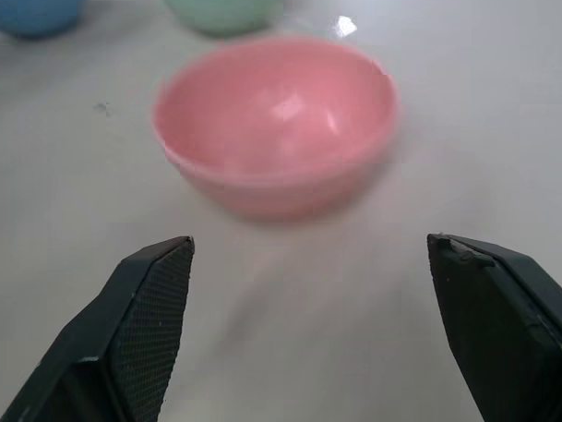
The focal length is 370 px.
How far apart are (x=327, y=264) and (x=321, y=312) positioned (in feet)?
0.09

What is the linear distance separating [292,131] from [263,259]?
0.303ft

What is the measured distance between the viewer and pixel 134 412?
6.5cm

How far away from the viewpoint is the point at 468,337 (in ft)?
0.26

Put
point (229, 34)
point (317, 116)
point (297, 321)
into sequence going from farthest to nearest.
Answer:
point (229, 34) > point (317, 116) > point (297, 321)

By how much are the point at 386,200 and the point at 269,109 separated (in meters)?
0.10

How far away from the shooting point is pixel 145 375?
69 millimetres

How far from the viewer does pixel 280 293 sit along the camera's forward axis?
0.17 meters

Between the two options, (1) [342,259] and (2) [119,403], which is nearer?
(2) [119,403]

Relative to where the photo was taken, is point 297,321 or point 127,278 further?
point 297,321

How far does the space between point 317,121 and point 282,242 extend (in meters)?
0.09

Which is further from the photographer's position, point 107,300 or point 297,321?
point 297,321

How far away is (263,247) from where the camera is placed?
193 millimetres

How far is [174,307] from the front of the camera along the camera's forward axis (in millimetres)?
87

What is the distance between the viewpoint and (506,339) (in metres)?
0.07

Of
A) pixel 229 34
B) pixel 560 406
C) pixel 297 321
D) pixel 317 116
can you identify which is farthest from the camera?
pixel 229 34

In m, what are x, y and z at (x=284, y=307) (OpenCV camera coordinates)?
(0.002, 0.045, 0.170)

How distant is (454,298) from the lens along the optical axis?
8.6 cm

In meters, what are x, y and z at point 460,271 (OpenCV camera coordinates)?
(0.041, 0.014, 0.083)

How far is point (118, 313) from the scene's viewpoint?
0.208ft

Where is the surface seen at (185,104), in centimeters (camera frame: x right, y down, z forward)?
(-5.7, -6.4, 21.7)

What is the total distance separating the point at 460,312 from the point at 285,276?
10.6 cm
